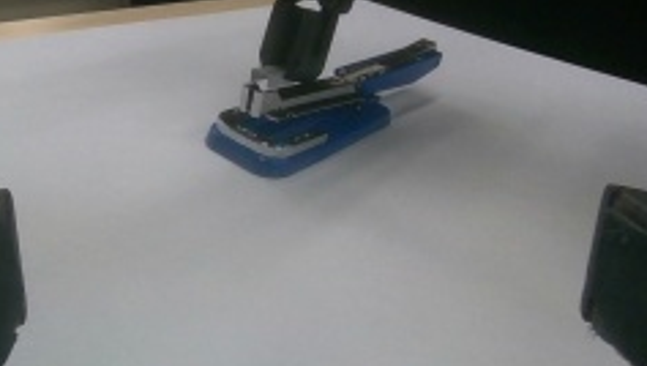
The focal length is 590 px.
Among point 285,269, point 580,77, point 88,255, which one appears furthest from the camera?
point 580,77

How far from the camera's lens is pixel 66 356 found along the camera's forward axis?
0.188 meters

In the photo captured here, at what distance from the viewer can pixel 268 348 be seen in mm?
213

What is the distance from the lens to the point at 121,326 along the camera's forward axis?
0.671ft

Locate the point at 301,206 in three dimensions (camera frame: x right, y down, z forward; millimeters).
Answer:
(-12, 12, 300)

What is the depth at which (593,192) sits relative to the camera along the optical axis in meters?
0.389

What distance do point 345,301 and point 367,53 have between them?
13.56 inches

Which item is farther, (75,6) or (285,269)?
(75,6)

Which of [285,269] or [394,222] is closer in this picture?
[285,269]

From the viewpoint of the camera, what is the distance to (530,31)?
35.70 inches

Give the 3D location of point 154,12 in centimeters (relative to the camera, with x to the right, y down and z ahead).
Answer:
(-15.7, -15.8, 53.0)

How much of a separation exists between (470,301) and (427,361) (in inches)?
1.86

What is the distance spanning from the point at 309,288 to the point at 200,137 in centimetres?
13.3

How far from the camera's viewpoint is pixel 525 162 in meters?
0.406

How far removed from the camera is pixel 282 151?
318mm

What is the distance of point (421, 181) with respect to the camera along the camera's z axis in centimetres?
35.1

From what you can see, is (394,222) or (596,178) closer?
(394,222)

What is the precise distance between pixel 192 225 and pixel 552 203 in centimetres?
21.5

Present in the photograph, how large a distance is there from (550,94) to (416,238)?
307 millimetres

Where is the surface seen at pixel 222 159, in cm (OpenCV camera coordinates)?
(-5.6, -1.3, 32.4)

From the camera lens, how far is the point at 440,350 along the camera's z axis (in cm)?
23.3

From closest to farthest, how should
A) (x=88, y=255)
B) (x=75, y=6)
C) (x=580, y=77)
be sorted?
(x=88, y=255) < (x=580, y=77) < (x=75, y=6)

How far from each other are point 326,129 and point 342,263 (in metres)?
0.110
